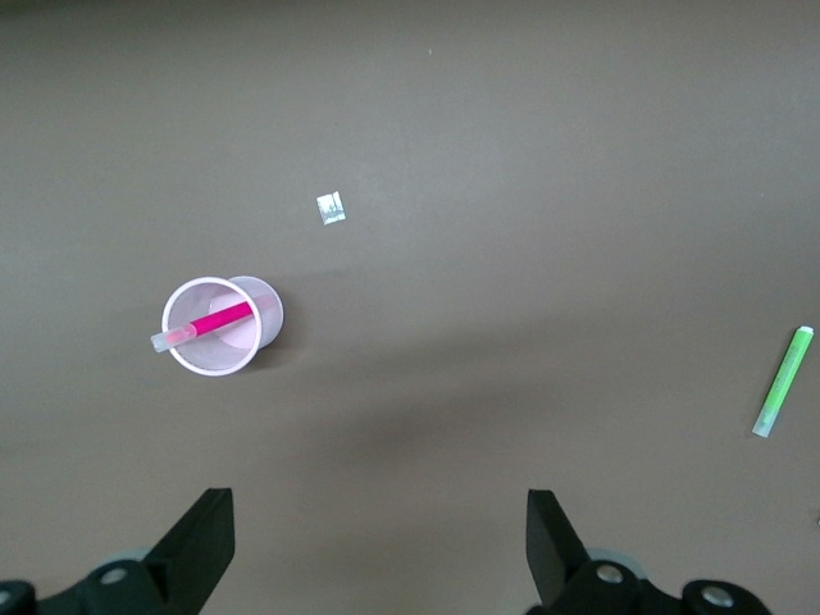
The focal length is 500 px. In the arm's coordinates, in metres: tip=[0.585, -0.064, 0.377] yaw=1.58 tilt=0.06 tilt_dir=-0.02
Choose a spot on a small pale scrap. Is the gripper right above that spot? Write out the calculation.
Small pale scrap: pixel (333, 208)
Where the gripper would land: (405, 319)
Gap right in the image ≈ -0.073 m
Gap up in the image ≈ 0.121 m
Image right, in the arm's axes = (cos(yaw), sin(yaw)) = (cos(1.58), sin(1.58)) = (-0.009, 1.000)
Image up, in the arm's axes = (-sin(yaw), cos(yaw)) = (-1.000, -0.009)
Move = gap right × image right + gap up × image up = -0.073 × (-0.009, 1.000) + 0.121 × (-1.000, -0.009) = (-0.120, -0.074) m
Goal = tip + move = (0.585, -0.064) + (-0.120, -0.074) = (0.465, -0.138) m
Length of the move = √((-0.120)² + (-0.074)²) = 0.141 m
Lined up (within 0.02 m)? 0.141 ≥ 0.02, so no
